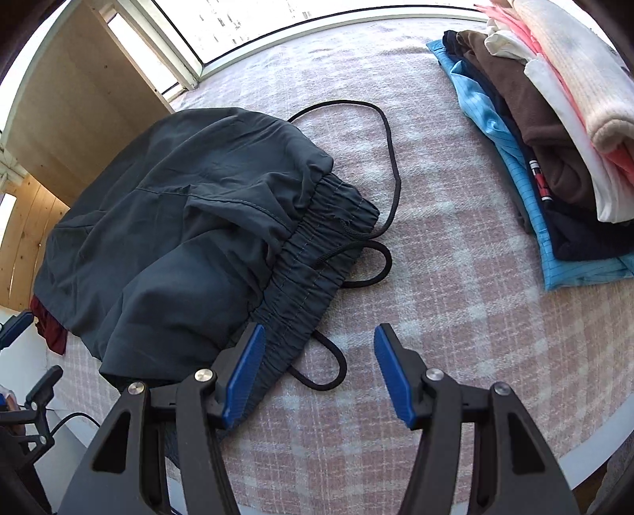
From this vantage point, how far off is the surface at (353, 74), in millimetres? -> 255 millimetres
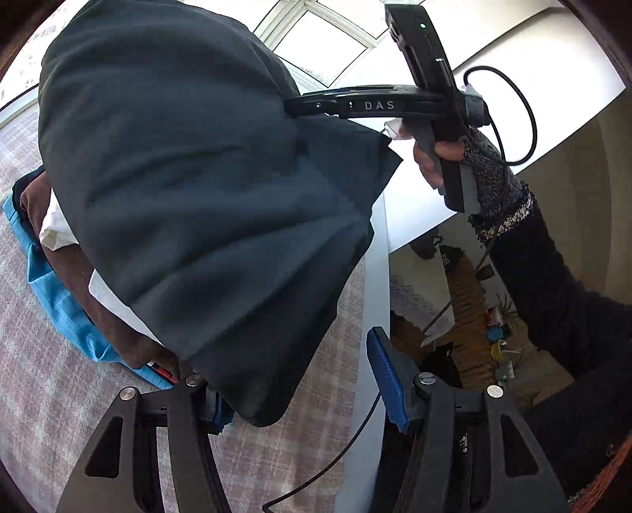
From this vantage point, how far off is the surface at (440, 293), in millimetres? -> 1033 millimetres
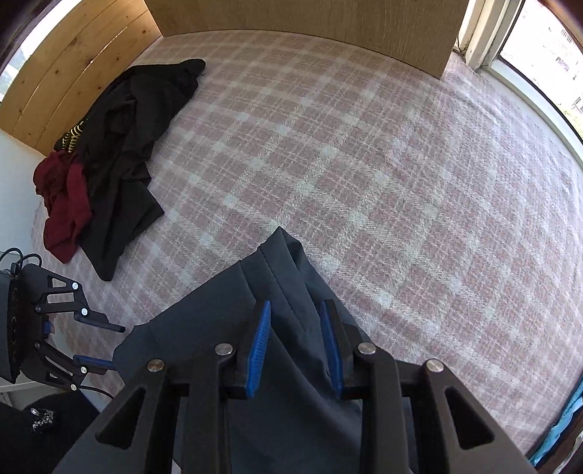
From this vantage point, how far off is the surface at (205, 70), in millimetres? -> 242 millimetres
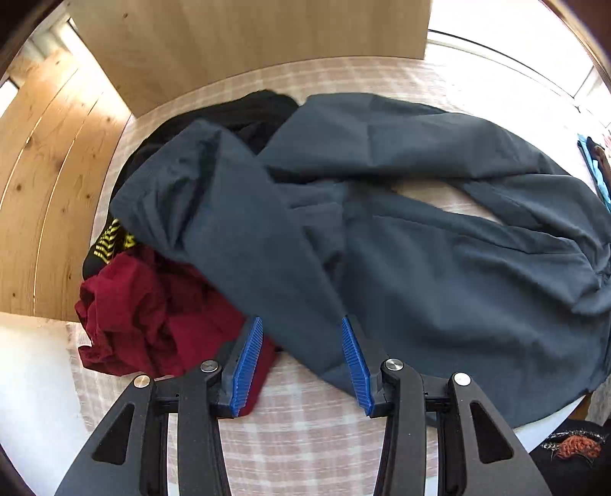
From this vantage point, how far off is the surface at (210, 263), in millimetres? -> 153 millimetres
